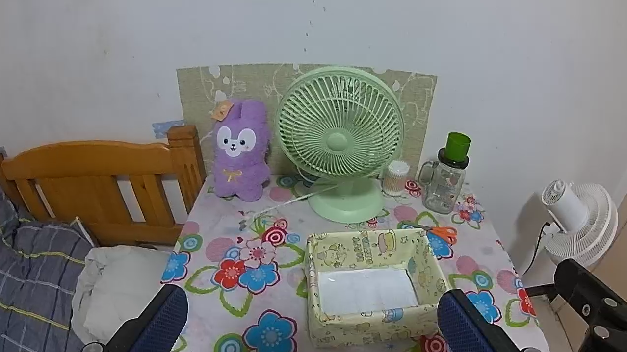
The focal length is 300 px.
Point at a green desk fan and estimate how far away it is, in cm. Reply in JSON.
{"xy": [338, 126], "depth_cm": 45.4}
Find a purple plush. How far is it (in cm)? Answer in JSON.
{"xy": [243, 173], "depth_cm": 64.2}
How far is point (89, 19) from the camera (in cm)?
47.6
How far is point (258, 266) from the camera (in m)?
0.537
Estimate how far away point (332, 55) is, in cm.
58.7
